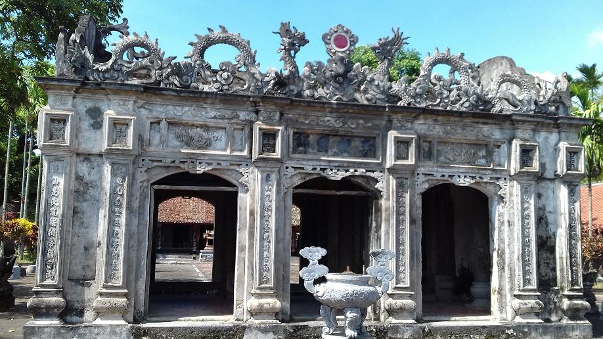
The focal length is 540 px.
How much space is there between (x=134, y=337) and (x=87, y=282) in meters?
1.22

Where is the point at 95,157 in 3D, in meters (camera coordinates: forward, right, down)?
(9.21, -3.53, -0.21)

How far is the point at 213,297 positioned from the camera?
13521mm

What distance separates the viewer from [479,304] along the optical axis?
498 inches

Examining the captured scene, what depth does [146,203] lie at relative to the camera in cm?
936

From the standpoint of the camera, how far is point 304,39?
10.1 metres

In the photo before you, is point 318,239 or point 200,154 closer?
point 200,154

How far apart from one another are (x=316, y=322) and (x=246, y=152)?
3310 millimetres

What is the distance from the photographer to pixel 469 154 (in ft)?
35.0

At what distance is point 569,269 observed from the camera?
34.9ft

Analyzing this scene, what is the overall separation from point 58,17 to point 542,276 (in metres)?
13.1

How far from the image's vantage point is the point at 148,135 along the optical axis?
30.8 feet

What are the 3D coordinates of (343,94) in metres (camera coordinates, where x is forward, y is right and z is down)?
(10.24, 0.80, -1.44)

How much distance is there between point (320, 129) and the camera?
10051 mm

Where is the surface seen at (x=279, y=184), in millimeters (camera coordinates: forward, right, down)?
(9766, -401, 281)

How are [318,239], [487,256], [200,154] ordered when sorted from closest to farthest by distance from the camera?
1. [200,154]
2. [487,256]
3. [318,239]

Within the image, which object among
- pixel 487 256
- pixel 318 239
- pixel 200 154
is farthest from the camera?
pixel 318 239

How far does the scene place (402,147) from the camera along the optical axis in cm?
1031

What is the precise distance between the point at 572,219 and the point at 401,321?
4154 millimetres

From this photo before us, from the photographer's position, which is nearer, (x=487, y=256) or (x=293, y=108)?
(x=293, y=108)

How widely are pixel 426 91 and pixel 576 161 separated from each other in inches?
134

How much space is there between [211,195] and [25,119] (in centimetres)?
1548
